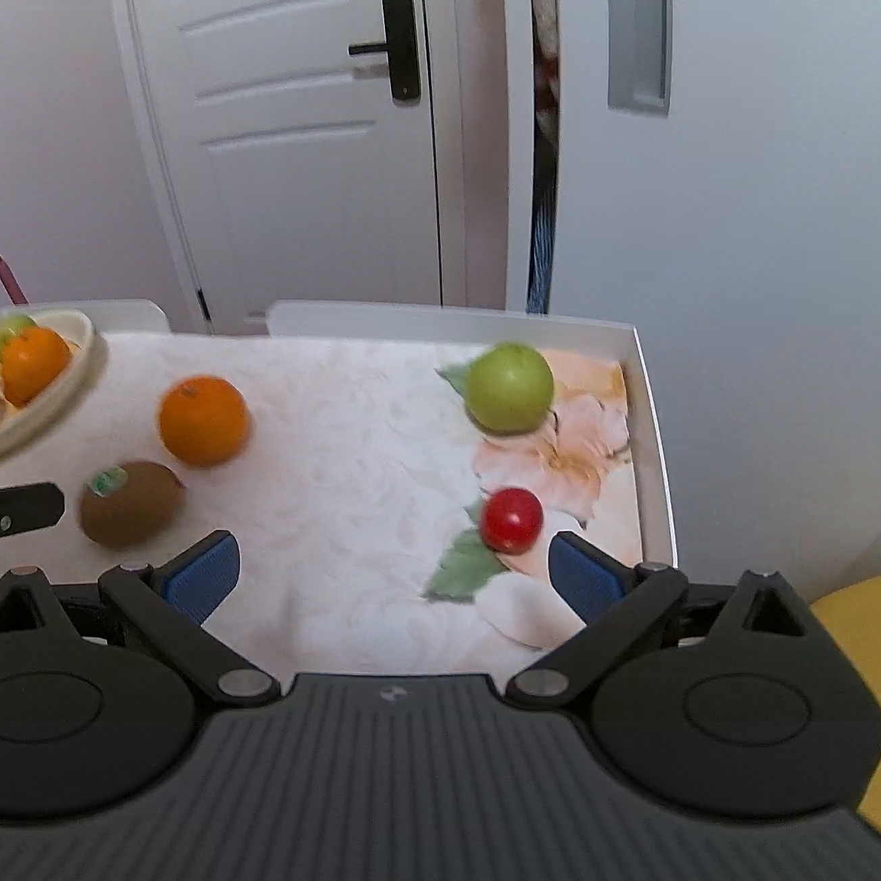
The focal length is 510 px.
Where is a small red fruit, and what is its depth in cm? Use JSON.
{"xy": [510, 524], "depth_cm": 23.1}
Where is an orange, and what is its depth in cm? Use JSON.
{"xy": [201, 414], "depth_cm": 28.1}
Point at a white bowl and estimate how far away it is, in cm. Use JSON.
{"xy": [73, 325], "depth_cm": 41.4}
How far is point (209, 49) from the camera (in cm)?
93.7
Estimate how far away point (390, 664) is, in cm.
20.3
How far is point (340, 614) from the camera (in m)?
0.224
